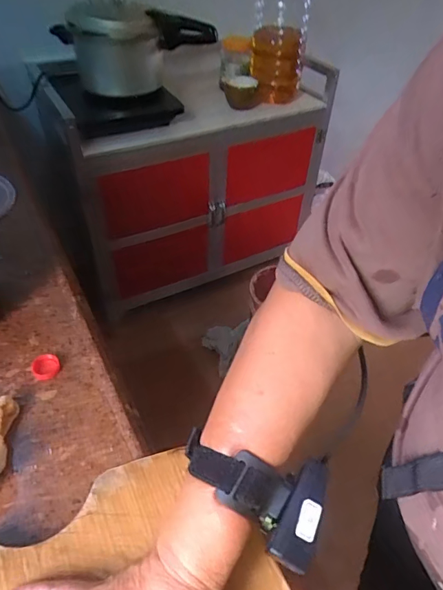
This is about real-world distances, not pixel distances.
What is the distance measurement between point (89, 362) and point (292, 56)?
1.024 metres

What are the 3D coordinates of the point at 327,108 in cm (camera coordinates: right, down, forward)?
(30.8, -54.0, 124.5)

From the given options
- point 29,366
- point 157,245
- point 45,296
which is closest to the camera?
point 29,366

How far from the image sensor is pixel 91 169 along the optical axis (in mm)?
999

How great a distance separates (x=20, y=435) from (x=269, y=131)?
1.007m

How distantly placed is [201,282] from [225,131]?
1.717ft

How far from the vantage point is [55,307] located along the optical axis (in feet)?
1.763

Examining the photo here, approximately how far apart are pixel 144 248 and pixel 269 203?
1.381ft

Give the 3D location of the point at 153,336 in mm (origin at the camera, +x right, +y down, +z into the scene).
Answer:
(-230, 141, 1456)

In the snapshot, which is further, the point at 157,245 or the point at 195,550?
the point at 157,245

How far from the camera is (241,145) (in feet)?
3.714

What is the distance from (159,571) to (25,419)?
0.231 meters

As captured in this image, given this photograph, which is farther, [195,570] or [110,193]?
[110,193]

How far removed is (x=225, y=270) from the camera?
1449 millimetres

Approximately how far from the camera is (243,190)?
1.265 metres

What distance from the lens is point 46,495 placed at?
0.384 m

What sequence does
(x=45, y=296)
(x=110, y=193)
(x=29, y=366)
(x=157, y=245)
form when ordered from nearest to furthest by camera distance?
(x=29, y=366) → (x=45, y=296) → (x=110, y=193) → (x=157, y=245)

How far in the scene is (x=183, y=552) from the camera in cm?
27.5

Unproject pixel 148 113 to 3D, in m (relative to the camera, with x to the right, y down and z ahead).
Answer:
(-0.173, -0.429, 1.015)

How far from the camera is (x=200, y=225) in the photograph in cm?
129.3

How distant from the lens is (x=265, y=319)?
1.005ft

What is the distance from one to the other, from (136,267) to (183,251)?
15.2 cm
